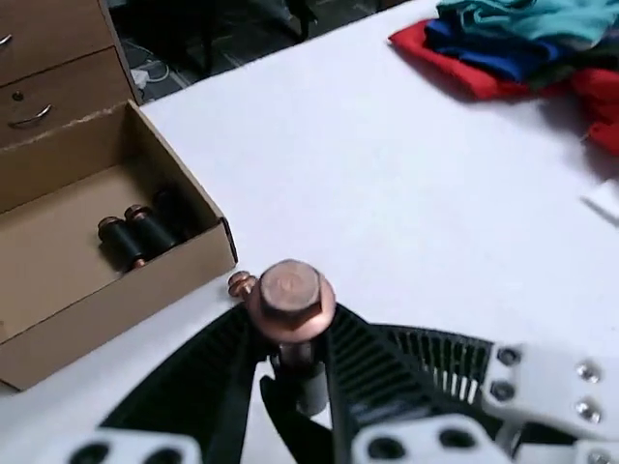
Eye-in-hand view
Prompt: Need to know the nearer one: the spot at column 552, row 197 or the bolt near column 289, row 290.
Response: The bolt near column 289, row 290.

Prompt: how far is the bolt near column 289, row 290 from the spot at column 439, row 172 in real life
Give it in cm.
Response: Roughly 28.1 cm.

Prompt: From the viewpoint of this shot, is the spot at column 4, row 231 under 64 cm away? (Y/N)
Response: Y.

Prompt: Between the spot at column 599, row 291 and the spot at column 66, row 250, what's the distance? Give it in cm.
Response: Roughly 36.9 cm.

